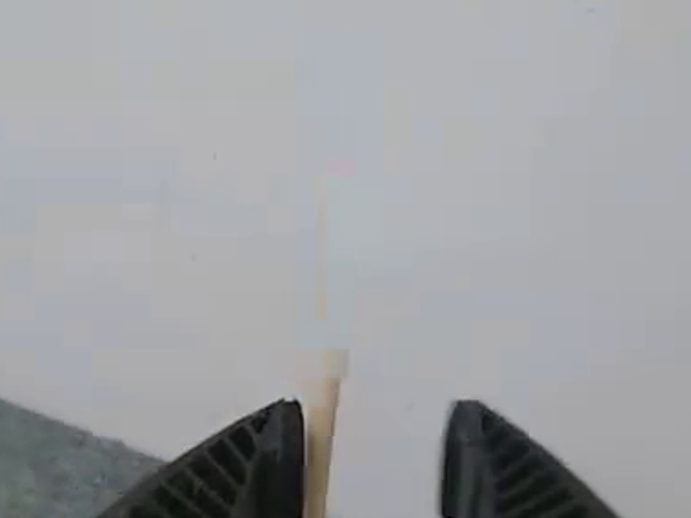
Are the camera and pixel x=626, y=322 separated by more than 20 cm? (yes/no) yes
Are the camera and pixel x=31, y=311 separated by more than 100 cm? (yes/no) no
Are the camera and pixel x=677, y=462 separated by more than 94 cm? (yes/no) no
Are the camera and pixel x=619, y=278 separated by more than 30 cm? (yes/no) yes
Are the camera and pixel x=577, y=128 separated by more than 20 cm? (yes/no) yes
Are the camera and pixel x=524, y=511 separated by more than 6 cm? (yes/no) yes
